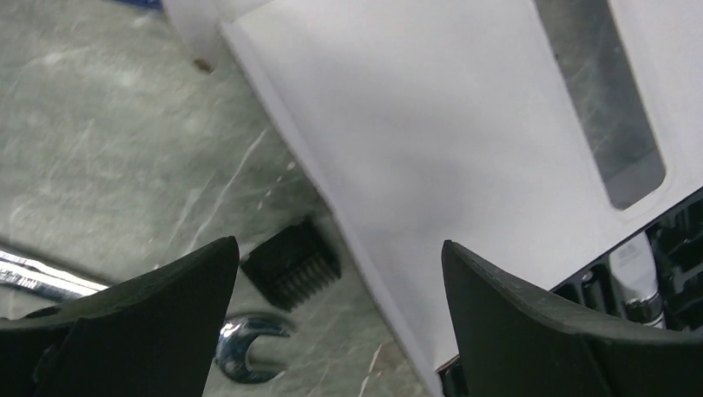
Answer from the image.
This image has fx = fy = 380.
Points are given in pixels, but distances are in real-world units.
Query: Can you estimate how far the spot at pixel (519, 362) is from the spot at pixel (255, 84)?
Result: 17.8 centimetres.
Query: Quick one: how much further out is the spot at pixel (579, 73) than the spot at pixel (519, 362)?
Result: 14.5 centimetres.
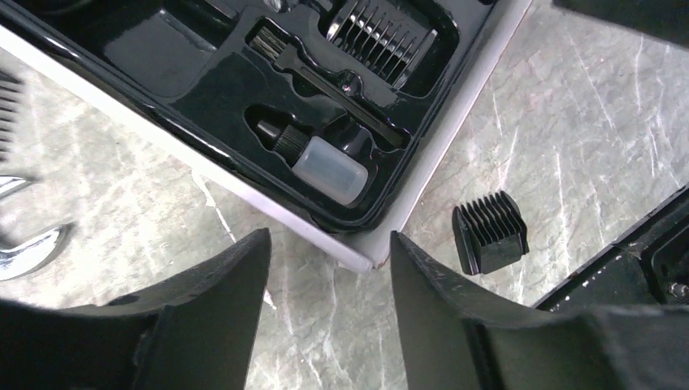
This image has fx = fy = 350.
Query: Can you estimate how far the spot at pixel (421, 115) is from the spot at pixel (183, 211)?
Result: 13.3 centimetres.
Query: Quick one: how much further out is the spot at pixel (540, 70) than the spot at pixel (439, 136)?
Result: 9.1 centimetres.
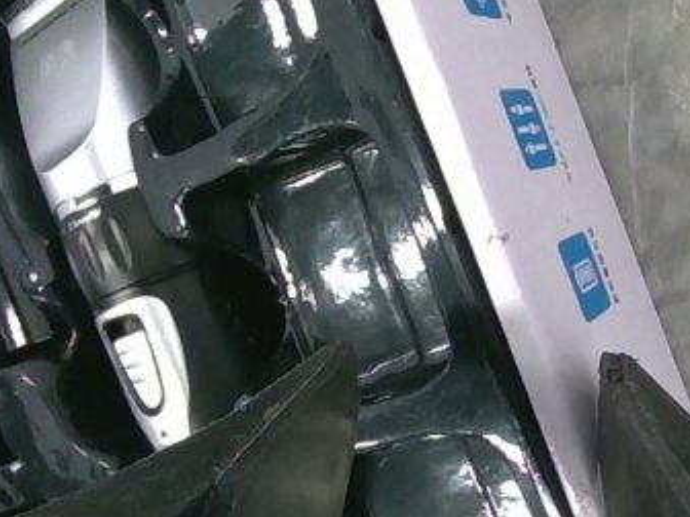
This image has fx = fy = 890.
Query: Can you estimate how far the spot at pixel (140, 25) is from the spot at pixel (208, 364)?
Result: 7.6 centimetres.
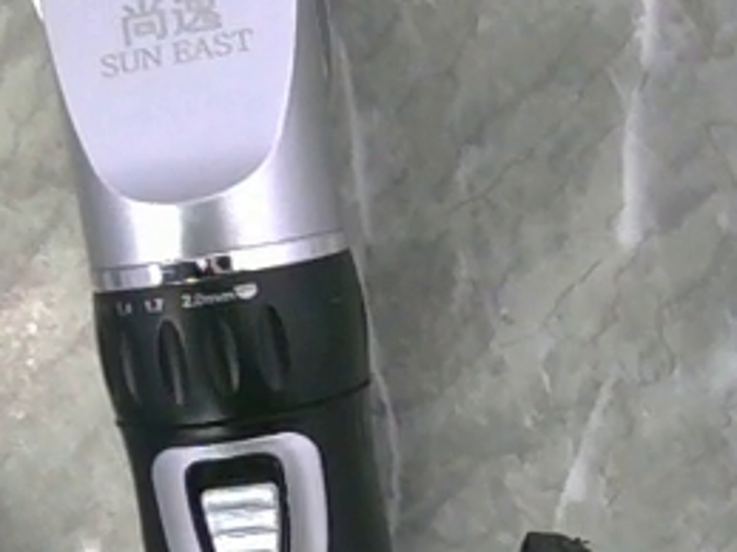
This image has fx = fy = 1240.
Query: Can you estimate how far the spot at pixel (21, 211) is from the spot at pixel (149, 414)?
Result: 5.5 centimetres.
